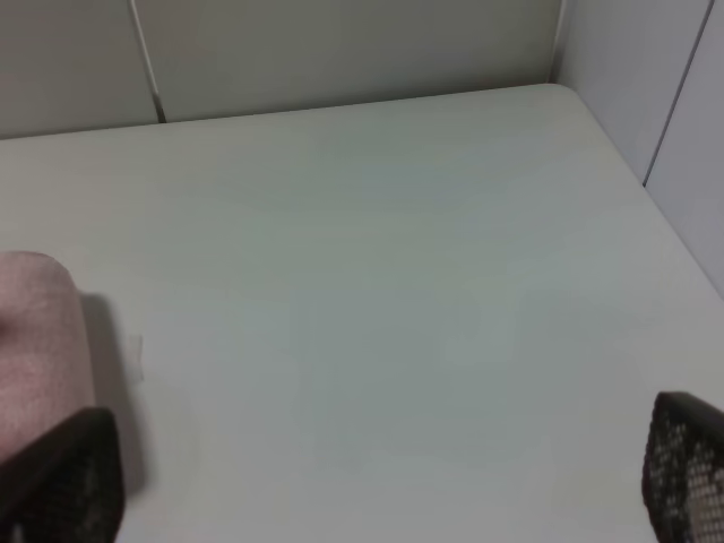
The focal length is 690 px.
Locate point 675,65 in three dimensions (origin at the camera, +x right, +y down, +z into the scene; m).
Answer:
(0.233, -0.156, 0.522)

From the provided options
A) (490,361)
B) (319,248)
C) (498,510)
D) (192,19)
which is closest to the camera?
(498,510)

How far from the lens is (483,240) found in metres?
0.54

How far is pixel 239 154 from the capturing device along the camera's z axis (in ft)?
2.06

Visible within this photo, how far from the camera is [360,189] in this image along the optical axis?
0.59m

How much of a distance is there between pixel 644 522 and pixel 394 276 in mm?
230

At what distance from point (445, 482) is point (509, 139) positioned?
0.35 m

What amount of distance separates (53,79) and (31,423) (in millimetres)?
370

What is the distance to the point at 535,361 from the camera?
459 millimetres

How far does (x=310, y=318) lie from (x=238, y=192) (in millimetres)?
158

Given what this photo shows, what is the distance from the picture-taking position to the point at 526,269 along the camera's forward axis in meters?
0.52

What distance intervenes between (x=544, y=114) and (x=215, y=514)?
474mm

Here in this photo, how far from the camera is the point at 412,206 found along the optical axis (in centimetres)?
57.2

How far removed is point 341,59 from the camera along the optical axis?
26.76 inches

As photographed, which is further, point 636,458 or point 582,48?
point 582,48

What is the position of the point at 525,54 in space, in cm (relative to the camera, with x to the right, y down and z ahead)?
(16.5, -22.5, 71.3)

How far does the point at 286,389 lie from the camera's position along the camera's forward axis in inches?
17.47

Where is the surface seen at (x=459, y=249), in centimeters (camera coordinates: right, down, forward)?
(7.4, -1.9, 53.5)

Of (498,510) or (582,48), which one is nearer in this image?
(498,510)

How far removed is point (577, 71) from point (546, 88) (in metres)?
0.03

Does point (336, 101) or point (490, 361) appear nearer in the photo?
point (490, 361)

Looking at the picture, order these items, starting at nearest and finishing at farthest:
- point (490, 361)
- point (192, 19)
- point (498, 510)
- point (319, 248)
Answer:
1. point (498, 510)
2. point (490, 361)
3. point (319, 248)
4. point (192, 19)

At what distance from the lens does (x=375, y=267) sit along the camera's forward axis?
522 millimetres
